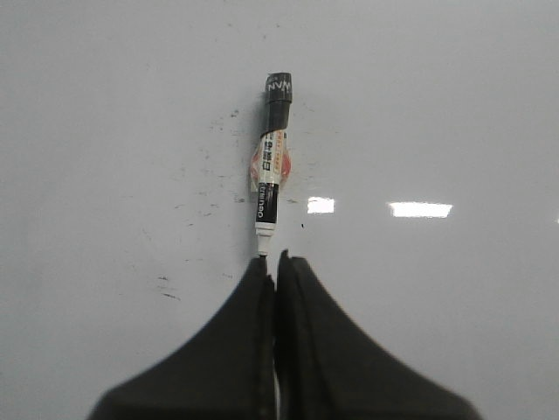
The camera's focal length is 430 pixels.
**Question:** Point to the whiteboard, then give the depth in inches.
**Answer:** (436, 104), 13 inches

**Question:** I want to know how far pixel (95, 400) is from the camera. [inches] Roughly is fine. Number only.
**Answer:** 13

**Question:** Need depth of the marker from the camera. [inches] Roughly is fine. Number only.
**Answer:** 12

**Question:** Estimate, in the real 3D scene, the distance from pixel (195, 283) to pixel (523, 246). [inches] Roughly is fine. Number only.
**Answer:** 10

